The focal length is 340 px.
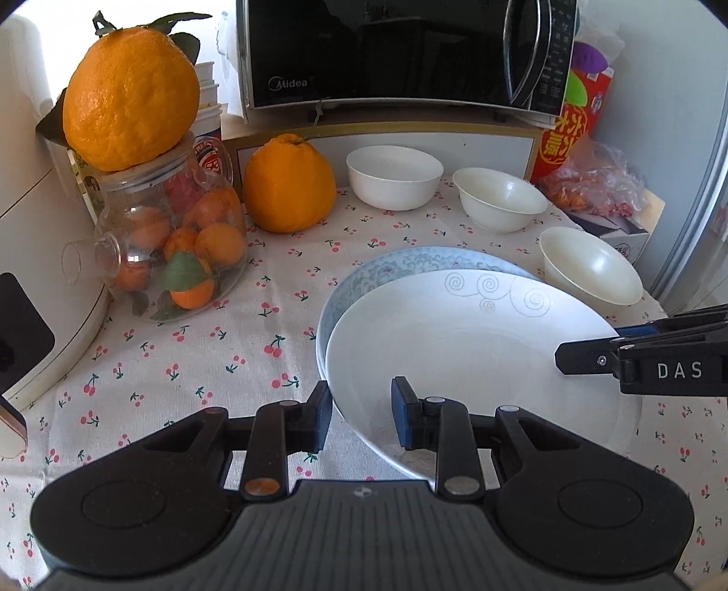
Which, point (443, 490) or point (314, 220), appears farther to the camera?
point (314, 220)

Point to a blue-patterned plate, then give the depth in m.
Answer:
(387,268), 0.252 m

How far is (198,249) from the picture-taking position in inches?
9.36

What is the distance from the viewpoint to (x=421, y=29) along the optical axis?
0.278 metres

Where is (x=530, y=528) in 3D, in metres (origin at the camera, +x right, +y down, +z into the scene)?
(0.029, 0.038, 0.044)

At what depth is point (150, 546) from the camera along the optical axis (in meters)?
0.037

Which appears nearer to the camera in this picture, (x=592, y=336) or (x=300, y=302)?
(x=592, y=336)

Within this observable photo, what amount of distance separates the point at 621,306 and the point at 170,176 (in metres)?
0.358

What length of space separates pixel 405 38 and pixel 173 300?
0.352 meters

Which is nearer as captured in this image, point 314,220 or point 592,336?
point 592,336

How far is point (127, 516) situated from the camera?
0.137ft

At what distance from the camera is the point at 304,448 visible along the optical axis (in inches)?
3.88

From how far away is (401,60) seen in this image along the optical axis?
0.987 ft

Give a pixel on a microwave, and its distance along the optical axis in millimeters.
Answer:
(401, 50), 292 millimeters

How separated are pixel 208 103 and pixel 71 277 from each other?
0.694 ft

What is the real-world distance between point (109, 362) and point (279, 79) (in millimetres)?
301

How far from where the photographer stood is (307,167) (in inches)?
11.38

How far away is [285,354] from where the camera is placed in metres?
0.226

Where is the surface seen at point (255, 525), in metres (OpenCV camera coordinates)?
(-0.018, 0.037, 0.047)

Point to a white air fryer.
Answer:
(27, 255)
